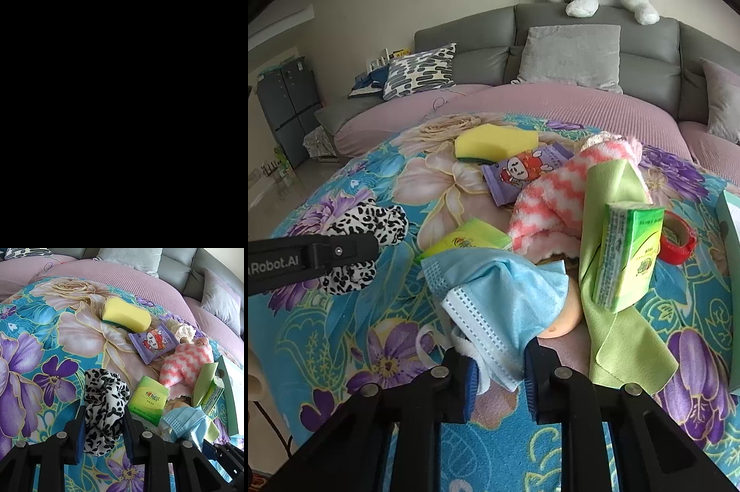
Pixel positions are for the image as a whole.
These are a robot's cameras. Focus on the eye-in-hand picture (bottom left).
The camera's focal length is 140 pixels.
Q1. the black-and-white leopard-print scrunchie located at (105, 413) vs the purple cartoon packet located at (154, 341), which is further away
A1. the purple cartoon packet

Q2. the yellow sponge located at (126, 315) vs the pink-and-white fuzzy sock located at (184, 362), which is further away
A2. the yellow sponge

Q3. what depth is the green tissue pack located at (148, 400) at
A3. about 0.166 meters

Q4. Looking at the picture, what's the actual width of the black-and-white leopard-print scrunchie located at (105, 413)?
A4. about 0.029 meters

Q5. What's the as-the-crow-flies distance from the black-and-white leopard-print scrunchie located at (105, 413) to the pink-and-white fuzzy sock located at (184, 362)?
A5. about 0.161 meters

